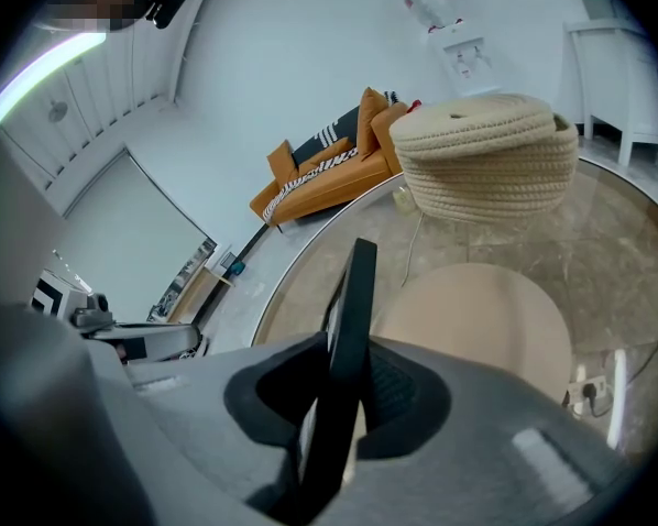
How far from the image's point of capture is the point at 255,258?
7.208ft

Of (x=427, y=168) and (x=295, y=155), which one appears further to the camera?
(x=295, y=155)

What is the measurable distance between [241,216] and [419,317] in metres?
2.895

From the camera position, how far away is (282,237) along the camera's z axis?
2.040m

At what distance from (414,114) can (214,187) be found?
2963mm

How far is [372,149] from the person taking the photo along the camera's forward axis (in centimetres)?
79.8

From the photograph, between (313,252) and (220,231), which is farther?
(220,231)

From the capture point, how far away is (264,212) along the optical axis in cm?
181.8

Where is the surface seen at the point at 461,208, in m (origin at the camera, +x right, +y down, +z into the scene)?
(0.138, -0.055, 0.139)

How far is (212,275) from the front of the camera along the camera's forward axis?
1.799 meters

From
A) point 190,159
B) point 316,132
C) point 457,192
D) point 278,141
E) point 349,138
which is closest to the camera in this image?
point 457,192

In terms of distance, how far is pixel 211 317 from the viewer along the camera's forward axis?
6.088ft

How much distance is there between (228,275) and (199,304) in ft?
1.976

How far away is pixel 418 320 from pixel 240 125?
267.2 cm

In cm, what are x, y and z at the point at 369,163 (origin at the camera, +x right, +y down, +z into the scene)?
(22.2, -55.4, 82.0)

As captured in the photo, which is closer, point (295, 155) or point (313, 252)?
point (313, 252)

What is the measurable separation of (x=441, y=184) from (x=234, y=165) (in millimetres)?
3102

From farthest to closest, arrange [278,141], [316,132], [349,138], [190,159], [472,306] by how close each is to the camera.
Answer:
[190,159] > [278,141] > [316,132] > [349,138] > [472,306]

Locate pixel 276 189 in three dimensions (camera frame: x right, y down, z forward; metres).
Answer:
(-0.677, -0.930, 1.974)

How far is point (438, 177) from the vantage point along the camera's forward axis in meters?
0.136

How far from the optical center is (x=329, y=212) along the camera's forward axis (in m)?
1.600

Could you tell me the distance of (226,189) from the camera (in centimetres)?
230.9

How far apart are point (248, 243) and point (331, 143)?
2.081 m
